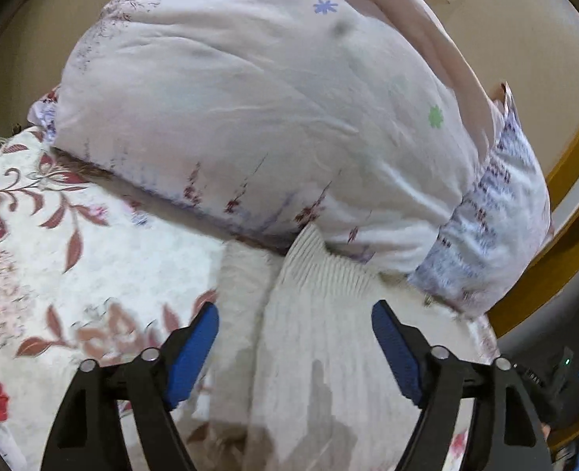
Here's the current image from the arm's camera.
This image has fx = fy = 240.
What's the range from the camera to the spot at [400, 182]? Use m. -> 0.204m, roughly.
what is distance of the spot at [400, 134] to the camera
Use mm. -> 173mm.
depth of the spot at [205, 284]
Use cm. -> Depth: 18.7cm.
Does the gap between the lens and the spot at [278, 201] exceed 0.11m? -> Yes.
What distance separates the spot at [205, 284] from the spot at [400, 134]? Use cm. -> About 20.2cm.
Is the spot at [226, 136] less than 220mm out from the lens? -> Yes.
